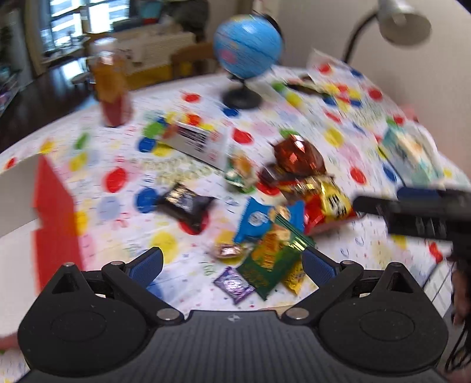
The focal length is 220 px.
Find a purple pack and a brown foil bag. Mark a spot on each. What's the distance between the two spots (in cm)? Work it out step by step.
Purple pack: pixel (233, 284), depth ≈ 24.3 cm
Brown foil bag: pixel (297, 155), depth ≈ 31.7 cm
Difference across the image ≈ 18.9 cm
Depth difference = 31.7 − 24.3 = 7.4 cm
Straight-line distance = √(difference across the image² + depth difference²) = √(18.9² + 7.4²) = 20.3 cm
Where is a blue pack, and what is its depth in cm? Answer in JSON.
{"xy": [259, 218], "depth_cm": 26.4}
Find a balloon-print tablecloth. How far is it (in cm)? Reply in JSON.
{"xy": [294, 124], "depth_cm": 44.7}
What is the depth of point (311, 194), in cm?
26.9
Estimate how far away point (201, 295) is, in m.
0.233
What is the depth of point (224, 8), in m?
1.498
